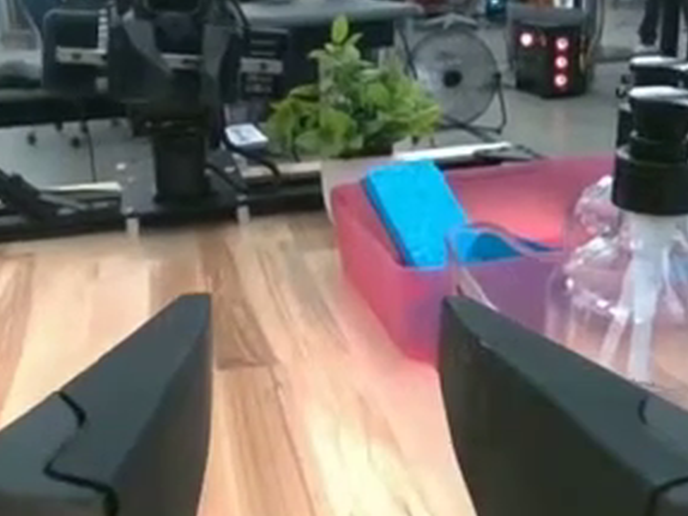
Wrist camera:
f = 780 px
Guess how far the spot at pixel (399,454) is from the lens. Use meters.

0.391

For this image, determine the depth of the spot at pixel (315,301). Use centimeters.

53.2

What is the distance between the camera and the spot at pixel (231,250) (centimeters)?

60.5

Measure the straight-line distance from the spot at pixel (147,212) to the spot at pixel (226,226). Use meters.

0.075

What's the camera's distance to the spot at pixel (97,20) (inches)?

22.7

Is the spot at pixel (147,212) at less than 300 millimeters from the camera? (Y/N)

N.

